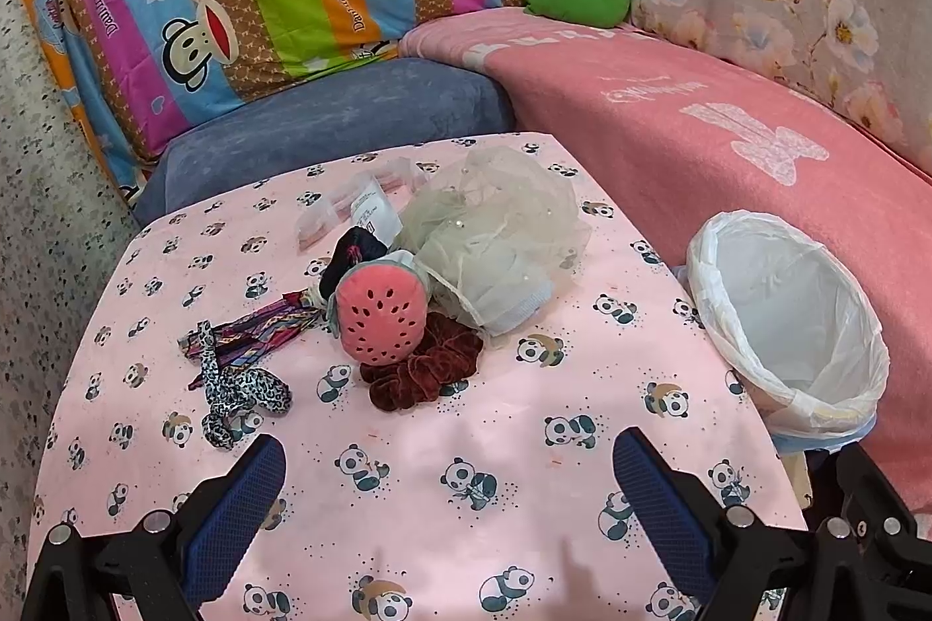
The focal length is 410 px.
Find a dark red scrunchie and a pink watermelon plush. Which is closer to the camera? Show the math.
Dark red scrunchie: pixel (446, 355), depth: about 27.0 cm
Pink watermelon plush: pixel (380, 301), depth: about 23.8 cm
Compare the depths: 23.8 < 27.0
Closer to the camera: pink watermelon plush
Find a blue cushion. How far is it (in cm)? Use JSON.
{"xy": [398, 102], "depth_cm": 72.6}
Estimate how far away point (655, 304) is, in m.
0.31
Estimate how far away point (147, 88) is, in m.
0.63
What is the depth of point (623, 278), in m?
0.34
